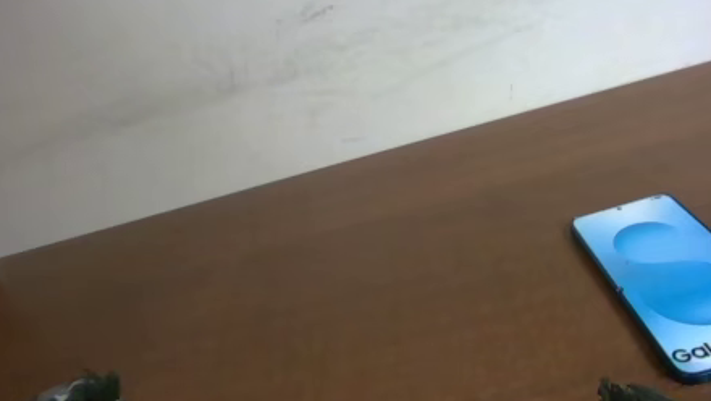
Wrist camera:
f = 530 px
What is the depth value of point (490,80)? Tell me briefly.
The camera sees point (490,80) at a depth of 23.4 in.

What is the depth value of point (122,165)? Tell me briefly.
The camera sees point (122,165) at a depth of 25.6 in.

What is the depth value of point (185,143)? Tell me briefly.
The camera sees point (185,143) at a depth of 25.0 in.

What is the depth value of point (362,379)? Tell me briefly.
The camera sees point (362,379) at a depth of 12.9 in.

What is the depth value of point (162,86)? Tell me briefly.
The camera sees point (162,86) at a depth of 23.7 in.

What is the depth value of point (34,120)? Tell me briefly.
The camera sees point (34,120) at a depth of 24.5 in.

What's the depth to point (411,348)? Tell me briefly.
Looking through the camera, point (411,348) is about 13.3 in away.

